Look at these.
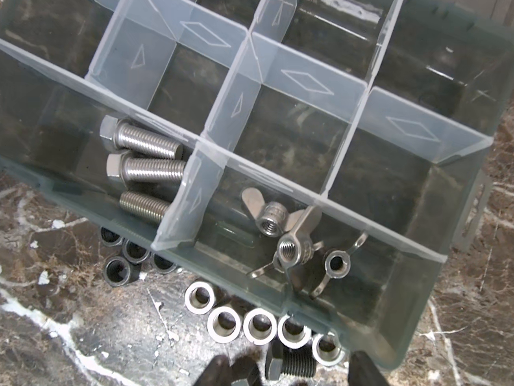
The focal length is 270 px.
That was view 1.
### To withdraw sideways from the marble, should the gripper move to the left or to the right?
right

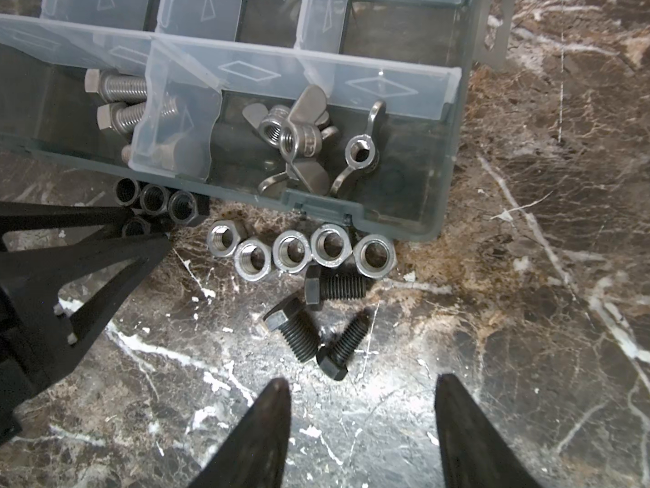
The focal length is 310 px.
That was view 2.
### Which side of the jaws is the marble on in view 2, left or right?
right

